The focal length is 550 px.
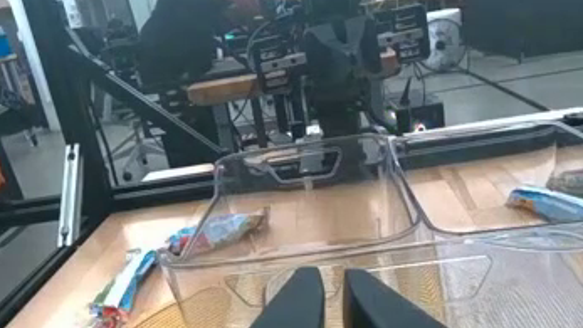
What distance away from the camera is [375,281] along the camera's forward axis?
9.4 cm

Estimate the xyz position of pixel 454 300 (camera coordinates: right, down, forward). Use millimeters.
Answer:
(92, 77, 301)

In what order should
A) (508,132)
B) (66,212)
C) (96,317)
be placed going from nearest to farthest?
1. (96,317)
2. (66,212)
3. (508,132)

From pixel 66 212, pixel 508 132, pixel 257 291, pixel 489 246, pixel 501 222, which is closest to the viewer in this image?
pixel 489 246

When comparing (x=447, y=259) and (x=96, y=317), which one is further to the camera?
(x=96, y=317)

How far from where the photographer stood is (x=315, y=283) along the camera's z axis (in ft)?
0.305

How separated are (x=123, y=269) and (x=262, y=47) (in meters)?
0.272

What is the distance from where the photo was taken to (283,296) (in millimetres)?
88

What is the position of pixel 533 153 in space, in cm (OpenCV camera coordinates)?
(32.5, -1.3, 72.8)

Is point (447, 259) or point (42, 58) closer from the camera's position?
point (447, 259)

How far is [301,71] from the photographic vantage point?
0.586 m

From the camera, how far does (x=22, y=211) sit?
82.8 centimetres

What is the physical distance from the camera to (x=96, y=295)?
1.796 feet

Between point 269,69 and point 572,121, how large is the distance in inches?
18.44

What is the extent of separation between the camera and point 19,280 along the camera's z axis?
0.627 m

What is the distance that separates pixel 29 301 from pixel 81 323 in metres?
0.121

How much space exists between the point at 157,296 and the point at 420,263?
0.314 meters

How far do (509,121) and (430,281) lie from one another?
0.639 m

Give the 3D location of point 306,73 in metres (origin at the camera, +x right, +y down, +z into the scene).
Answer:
(0.016, -0.096, 0.586)

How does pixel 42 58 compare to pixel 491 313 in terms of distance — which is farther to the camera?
pixel 42 58

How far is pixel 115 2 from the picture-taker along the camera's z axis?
467.5 centimetres

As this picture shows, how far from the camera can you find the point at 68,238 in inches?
27.62

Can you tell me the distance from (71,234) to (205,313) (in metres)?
0.435
